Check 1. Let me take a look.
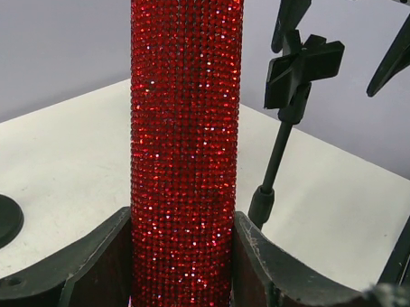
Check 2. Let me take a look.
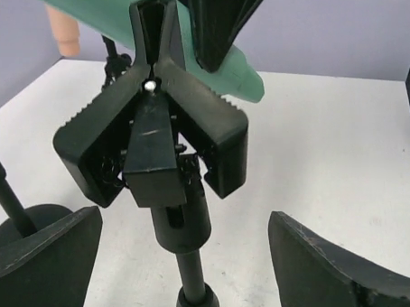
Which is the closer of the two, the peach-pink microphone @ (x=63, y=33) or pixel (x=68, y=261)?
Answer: pixel (x=68, y=261)
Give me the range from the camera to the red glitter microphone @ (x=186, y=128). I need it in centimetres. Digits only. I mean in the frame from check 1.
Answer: 11.1
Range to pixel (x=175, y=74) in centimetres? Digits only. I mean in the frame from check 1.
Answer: 10.9
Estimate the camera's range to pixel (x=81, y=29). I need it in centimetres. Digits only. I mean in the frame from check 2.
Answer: 79.6
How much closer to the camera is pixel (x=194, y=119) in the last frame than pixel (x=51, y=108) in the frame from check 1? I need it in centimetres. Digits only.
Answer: 64.7
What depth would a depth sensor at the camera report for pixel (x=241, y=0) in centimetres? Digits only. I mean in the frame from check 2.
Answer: 19.3
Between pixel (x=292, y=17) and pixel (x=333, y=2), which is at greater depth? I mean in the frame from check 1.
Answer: pixel (x=333, y=2)
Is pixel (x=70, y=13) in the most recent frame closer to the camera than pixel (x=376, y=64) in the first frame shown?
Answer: Yes
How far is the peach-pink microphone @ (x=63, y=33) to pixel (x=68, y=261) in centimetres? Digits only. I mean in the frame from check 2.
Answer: 37.6
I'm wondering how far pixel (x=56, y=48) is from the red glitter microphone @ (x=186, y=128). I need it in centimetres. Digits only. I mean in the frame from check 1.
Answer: 72.9
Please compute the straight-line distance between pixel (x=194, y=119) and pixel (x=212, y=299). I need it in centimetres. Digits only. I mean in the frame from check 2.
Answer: 14.5
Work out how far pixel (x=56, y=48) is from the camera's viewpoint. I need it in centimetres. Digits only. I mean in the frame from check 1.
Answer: 73.9
